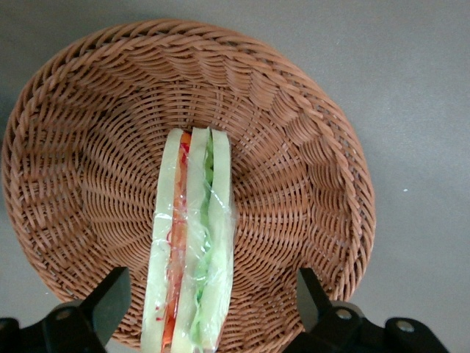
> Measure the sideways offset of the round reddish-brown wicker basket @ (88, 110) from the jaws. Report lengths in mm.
108 mm left
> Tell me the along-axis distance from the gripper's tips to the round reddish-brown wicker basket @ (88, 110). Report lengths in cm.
approx. 8.4 cm
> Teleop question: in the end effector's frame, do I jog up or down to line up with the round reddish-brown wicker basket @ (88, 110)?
up
